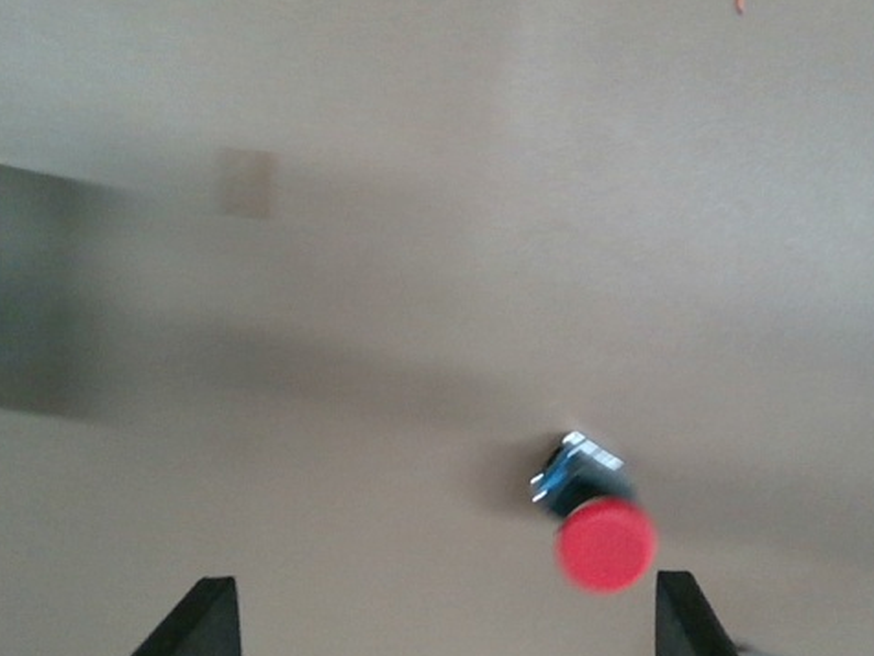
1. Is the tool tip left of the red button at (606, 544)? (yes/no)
Yes
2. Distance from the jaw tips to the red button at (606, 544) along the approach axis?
~120 mm
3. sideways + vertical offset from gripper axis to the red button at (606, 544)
55 mm to the right and 38 mm down
